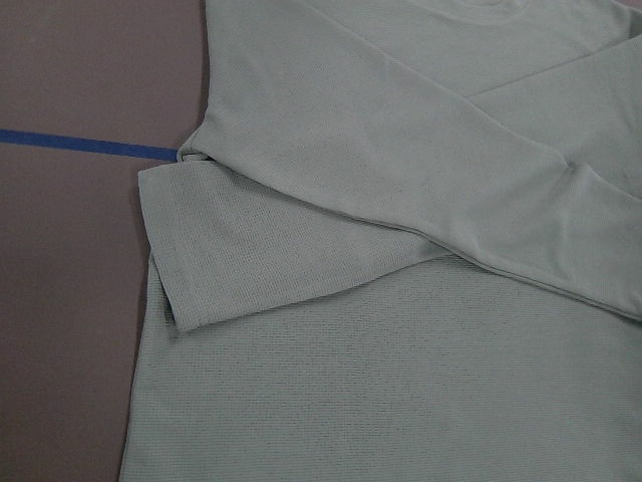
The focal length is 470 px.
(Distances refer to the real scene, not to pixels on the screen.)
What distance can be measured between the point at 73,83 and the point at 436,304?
33.5 centimetres

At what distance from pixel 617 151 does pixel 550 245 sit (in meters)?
0.143

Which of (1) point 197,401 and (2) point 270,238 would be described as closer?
(1) point 197,401

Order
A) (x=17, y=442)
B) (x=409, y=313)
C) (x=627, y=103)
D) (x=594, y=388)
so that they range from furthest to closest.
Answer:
(x=627, y=103)
(x=594, y=388)
(x=409, y=313)
(x=17, y=442)

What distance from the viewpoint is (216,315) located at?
33.5 cm

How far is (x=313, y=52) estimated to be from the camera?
413 mm

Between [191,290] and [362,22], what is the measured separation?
292 mm

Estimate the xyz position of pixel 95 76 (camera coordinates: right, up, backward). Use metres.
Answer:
(-0.174, 0.129, -0.360)

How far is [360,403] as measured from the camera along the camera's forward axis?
1.162 ft

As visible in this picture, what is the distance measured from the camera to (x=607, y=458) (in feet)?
1.307

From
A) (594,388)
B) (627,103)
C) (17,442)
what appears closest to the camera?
(17,442)

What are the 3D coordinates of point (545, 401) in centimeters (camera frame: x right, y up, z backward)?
(19.0, -13.3, -39.5)

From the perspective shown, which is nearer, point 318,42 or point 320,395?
point 320,395

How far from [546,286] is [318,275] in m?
0.212

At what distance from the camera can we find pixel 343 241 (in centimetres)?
37.6

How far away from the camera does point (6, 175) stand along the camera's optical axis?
1.076 ft

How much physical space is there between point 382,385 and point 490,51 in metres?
0.344

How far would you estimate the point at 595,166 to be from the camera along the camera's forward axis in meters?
0.468

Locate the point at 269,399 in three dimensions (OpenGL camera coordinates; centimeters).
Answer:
(-3.8, -11.3, -33.9)

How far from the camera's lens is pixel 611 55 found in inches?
20.05

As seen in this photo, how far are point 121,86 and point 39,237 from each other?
131mm

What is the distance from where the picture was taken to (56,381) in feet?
1.009

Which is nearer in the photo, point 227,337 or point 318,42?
point 227,337
